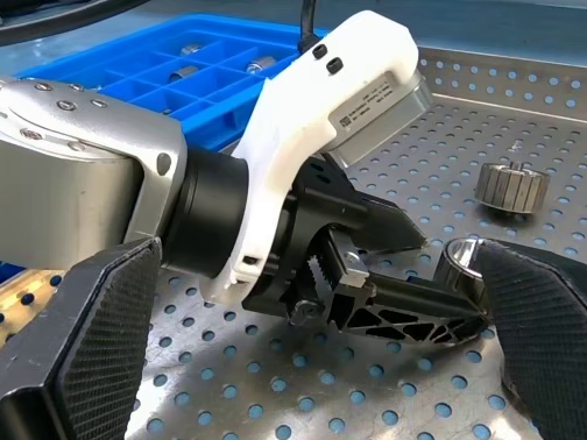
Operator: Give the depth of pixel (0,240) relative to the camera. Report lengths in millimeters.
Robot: 122 mm
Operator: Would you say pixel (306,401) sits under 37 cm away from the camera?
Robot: Yes
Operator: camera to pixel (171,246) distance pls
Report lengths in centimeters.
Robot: 14.8 cm
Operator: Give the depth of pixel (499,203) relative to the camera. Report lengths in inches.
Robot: 9.6 in
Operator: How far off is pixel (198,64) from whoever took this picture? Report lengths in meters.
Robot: 0.414 m
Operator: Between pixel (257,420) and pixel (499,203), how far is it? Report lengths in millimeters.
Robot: 164 mm
